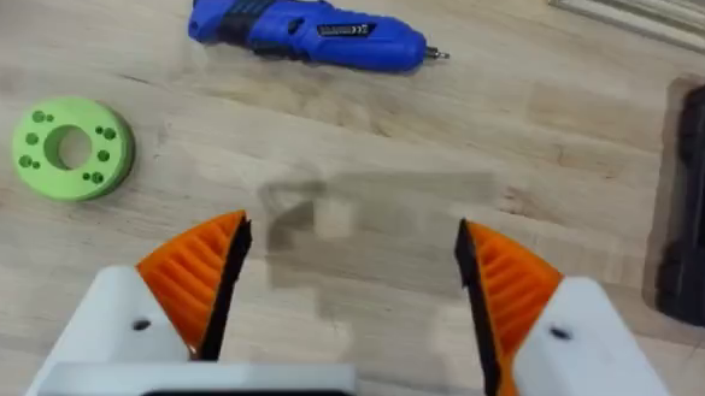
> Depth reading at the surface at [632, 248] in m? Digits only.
0.45
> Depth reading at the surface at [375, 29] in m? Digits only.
0.38
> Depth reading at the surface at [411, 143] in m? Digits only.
0.42
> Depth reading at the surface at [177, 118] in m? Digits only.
0.40
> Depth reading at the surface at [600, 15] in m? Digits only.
0.44
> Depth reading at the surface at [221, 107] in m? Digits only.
0.40
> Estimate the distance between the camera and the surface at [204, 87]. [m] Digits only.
0.40
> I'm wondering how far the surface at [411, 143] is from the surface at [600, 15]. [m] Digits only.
0.23
